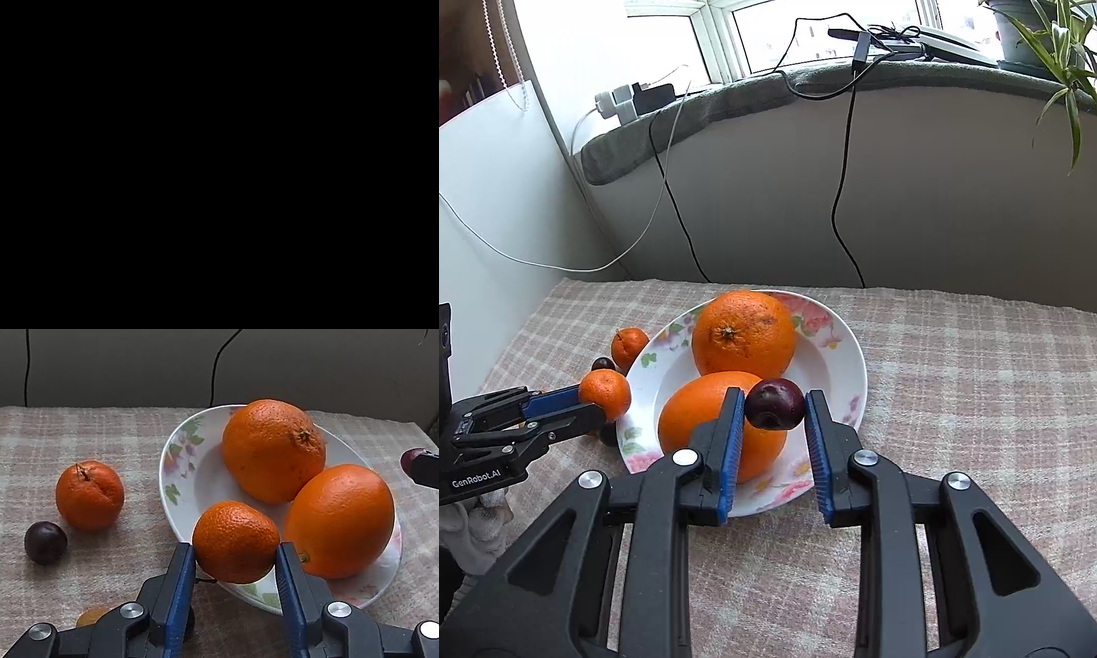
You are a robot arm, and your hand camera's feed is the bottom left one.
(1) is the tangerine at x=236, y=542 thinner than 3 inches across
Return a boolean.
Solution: true
